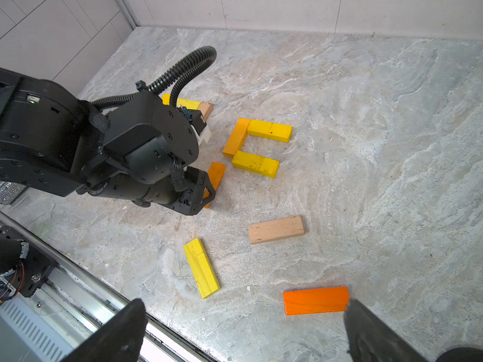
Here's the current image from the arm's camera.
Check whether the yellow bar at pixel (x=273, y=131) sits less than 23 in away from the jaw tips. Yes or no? yes
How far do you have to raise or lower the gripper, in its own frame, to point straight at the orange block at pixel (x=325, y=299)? down by 6.5 in
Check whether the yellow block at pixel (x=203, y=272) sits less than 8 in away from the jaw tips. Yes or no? no
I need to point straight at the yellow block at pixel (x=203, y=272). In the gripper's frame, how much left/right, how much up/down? left by 2.5 in; down by 6.6 in
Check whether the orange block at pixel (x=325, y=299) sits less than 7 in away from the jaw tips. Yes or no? no
